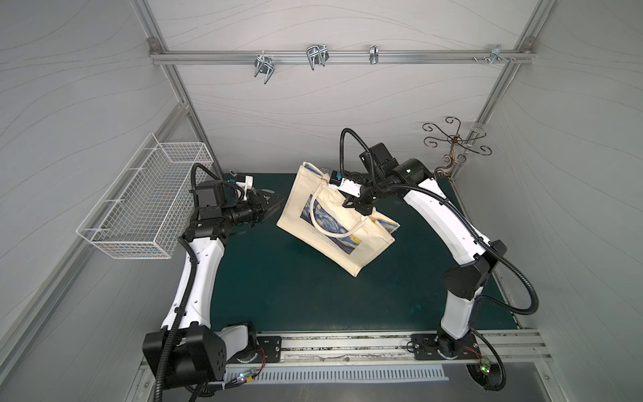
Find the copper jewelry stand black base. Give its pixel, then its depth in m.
(456, 139), 0.910 m
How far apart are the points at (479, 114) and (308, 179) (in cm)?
79.2
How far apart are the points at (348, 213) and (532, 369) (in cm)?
70.9
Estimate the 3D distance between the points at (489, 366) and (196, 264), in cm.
85.6
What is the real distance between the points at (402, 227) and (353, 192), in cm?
19.0
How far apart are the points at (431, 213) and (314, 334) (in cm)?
56.0
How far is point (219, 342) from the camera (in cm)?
43.6
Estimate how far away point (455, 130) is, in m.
0.95
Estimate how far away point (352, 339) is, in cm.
77.7
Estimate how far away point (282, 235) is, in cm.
93.2
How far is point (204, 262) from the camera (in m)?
0.48
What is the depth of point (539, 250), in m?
0.77
